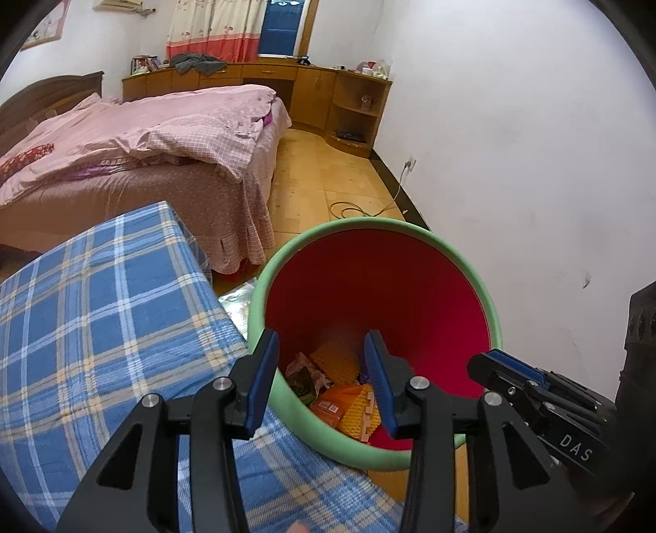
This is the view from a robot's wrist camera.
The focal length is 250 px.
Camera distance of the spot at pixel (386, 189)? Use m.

1.809m.

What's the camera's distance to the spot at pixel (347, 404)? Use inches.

12.5in.

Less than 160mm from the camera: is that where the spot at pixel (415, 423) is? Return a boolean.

True

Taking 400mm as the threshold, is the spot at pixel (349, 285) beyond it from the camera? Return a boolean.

False

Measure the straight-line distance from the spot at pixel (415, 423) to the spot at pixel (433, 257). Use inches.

9.6in.

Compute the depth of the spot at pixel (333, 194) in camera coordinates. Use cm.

158.3cm.

